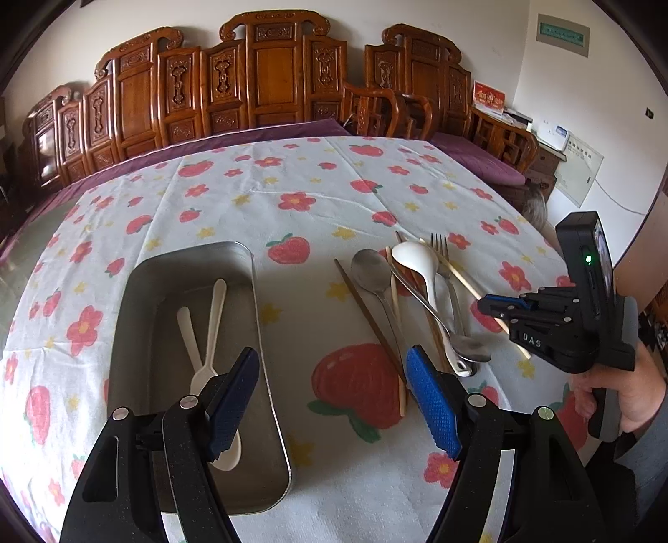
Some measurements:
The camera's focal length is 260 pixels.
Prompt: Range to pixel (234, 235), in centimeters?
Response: The camera is 30.4 centimeters from pixel (234, 235).

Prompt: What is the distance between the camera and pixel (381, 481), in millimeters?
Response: 143 millimeters or so.

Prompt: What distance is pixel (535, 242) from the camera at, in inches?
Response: Estimated at 14.3 inches.

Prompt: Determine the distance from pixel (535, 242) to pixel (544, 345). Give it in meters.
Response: It comes to 0.331 meters.

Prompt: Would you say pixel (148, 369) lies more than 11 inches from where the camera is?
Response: no

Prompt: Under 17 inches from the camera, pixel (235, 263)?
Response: yes

